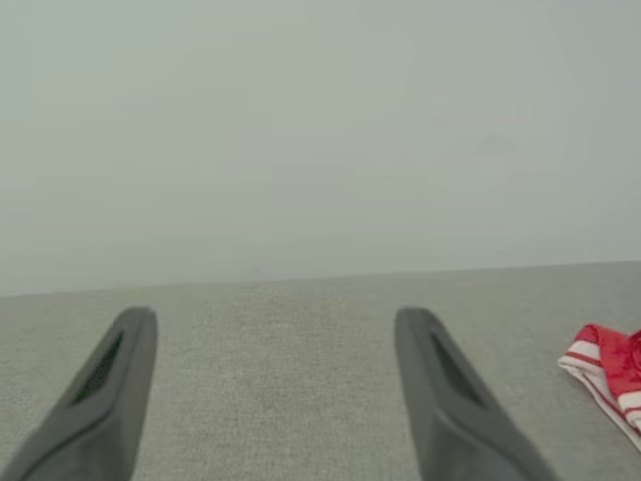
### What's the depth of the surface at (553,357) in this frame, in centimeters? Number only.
37.0

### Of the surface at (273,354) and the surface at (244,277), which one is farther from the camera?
surface at (244,277)

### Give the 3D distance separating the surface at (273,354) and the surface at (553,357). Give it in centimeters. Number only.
17.1

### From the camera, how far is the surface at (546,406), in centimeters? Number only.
32.5

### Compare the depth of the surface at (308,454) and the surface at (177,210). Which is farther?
surface at (177,210)

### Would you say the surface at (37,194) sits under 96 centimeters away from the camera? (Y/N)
Y.

